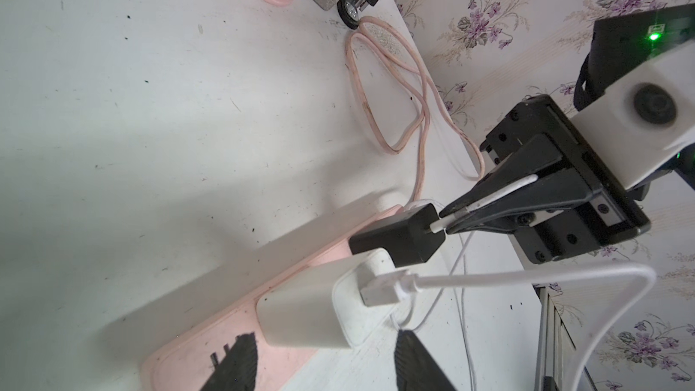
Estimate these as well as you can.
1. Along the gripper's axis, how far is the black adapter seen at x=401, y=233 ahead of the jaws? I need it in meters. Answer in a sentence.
Along the tool axis, the black adapter seen at x=401, y=233 sits beyond the tool tip by 0.086 meters.
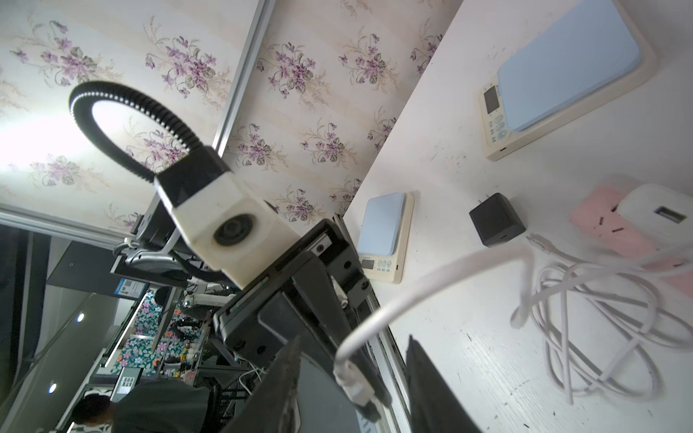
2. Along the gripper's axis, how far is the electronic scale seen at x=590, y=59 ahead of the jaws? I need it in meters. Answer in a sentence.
Along the tool axis, the electronic scale seen at x=590, y=59 sits beyond the tool tip by 0.254 meters.
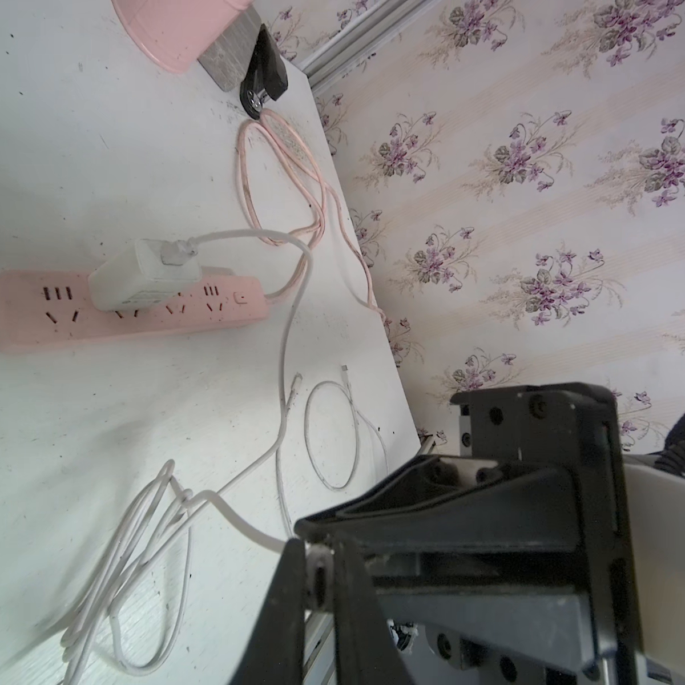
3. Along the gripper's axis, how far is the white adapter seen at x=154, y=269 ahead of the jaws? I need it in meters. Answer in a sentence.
Along the tool axis, the white adapter seen at x=154, y=269 sits beyond the tool tip by 0.163 meters.
